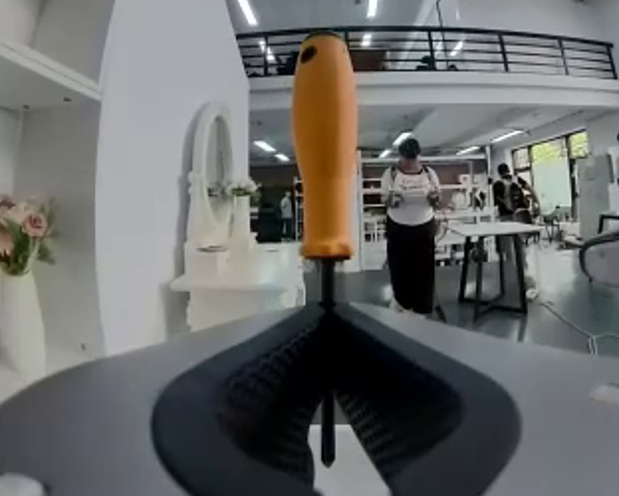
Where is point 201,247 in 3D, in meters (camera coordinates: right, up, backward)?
(-0.462, -0.007, -1.274)

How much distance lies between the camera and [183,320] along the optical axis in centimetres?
128.1

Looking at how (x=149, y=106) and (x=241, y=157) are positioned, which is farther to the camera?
(x=241, y=157)

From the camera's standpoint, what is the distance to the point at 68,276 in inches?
18.90

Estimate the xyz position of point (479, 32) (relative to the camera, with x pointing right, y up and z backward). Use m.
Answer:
(2.625, 3.110, -3.357)

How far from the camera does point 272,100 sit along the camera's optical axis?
3.725m

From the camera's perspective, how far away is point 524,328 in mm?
2190

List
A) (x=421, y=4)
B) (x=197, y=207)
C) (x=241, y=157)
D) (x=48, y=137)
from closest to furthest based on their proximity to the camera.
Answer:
1. (x=48, y=137)
2. (x=197, y=207)
3. (x=241, y=157)
4. (x=421, y=4)

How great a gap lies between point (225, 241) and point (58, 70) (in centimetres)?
125.1

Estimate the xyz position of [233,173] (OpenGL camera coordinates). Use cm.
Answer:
(-45.4, 42.5, -170.2)

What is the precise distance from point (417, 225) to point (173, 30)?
1966 mm

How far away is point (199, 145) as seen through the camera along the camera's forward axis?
1234mm

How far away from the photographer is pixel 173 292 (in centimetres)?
119.4

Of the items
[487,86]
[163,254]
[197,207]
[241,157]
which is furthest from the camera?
[487,86]

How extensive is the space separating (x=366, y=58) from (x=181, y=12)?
3.419 metres

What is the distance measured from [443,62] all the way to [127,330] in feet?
15.698

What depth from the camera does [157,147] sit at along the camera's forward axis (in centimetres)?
99.7

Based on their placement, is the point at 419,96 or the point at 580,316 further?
the point at 419,96

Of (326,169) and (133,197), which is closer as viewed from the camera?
(326,169)

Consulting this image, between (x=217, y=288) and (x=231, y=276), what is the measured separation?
0.094 metres

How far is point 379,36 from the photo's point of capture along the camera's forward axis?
358.8 centimetres

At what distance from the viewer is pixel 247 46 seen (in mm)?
3761

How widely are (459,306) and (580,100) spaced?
4.036m
